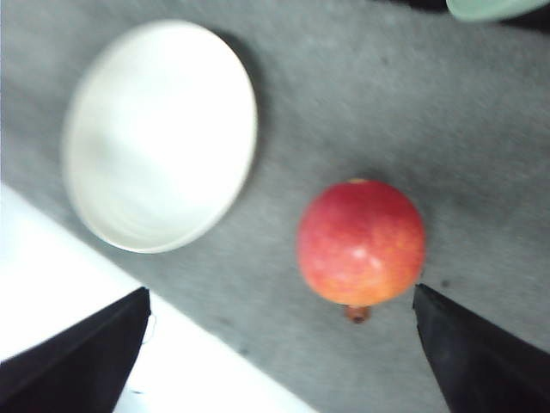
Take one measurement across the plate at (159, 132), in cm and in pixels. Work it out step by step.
Actual span ≈ 20.2 cm
Edge pixels: (118, 247), (200, 27)
Span in the image = √((200 − 118)² + (247 − 27)²) = 235 px
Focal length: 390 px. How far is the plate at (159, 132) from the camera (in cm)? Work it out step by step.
Distance from the camera = focal length × actual span ÷ span in the image = 390 × 20.2 ÷ 235 = 33.5 cm
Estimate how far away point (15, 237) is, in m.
0.433
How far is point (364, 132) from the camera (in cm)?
29.3
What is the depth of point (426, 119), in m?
0.277
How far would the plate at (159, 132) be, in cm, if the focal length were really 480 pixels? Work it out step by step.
Distance from the camera = focal length × actual span ÷ span in the image = 480 × 20.2 ÷ 235 = 41.3 cm
